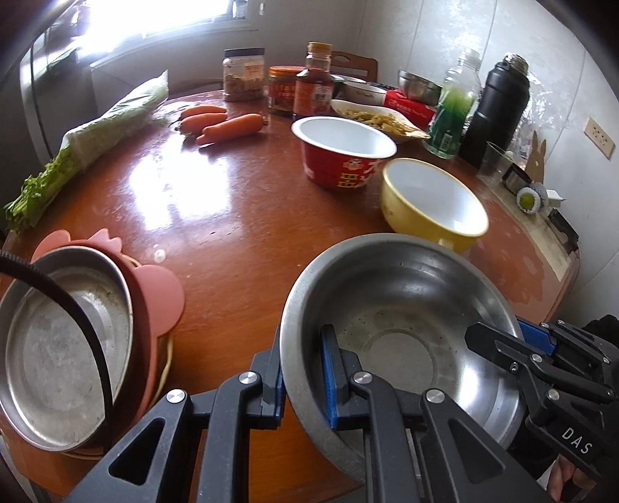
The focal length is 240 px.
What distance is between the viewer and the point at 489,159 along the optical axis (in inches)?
12.18

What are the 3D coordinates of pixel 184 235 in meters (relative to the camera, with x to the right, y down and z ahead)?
(-0.105, -0.030, 0.184)

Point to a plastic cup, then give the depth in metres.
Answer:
(497, 161), 0.296 metres

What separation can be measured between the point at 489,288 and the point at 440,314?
40mm

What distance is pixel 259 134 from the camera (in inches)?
12.27

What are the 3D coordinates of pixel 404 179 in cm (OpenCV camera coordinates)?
(10.1, -9.4, 22.0)

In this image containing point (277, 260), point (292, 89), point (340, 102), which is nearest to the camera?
point (277, 260)

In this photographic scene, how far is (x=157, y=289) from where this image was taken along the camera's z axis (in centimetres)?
11.6

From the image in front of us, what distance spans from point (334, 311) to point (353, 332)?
0.02 metres

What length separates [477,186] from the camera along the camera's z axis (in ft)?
1.05

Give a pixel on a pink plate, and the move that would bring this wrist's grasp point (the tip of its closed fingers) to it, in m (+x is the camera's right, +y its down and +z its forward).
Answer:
(159, 294), offset (-0.083, -0.021, -0.016)

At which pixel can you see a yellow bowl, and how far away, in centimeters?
(431,205), 23.0 centimeters

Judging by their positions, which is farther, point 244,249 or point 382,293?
point 244,249

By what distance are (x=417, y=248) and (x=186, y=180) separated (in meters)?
0.24

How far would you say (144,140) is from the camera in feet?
0.98

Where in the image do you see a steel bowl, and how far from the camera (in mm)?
(402, 325), 147 mm

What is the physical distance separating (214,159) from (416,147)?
13.66 inches

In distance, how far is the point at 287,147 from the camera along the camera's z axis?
29.1 cm

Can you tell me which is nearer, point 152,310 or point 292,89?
point 152,310

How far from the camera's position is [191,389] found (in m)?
0.12

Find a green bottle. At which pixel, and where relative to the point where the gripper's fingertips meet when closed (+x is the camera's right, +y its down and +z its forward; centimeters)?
(451, 112), offset (24.9, -30.7, 15.5)

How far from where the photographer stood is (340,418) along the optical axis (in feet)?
0.21

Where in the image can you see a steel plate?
(58, 344)
